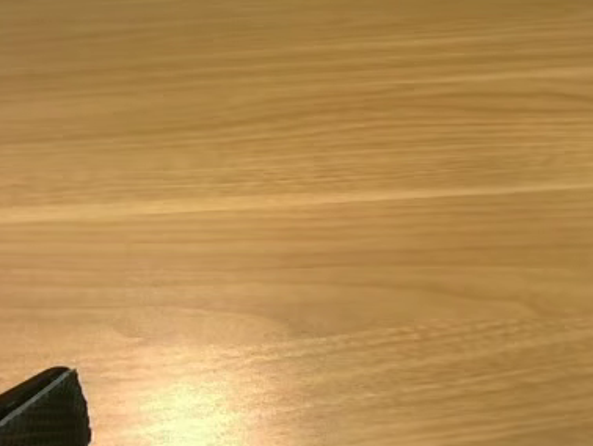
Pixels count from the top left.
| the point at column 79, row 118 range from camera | 38.1cm. |
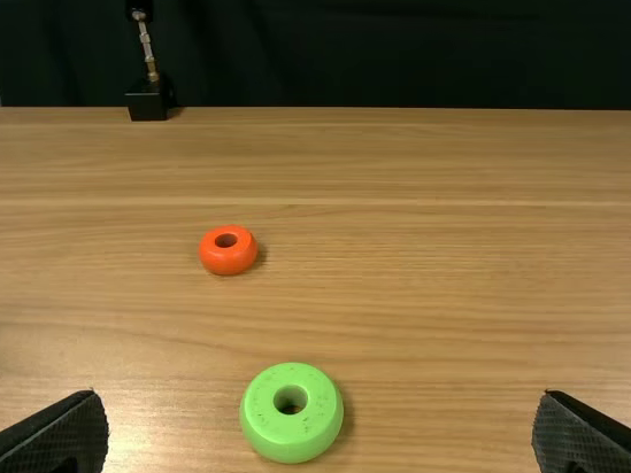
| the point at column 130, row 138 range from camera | 52.6cm. |
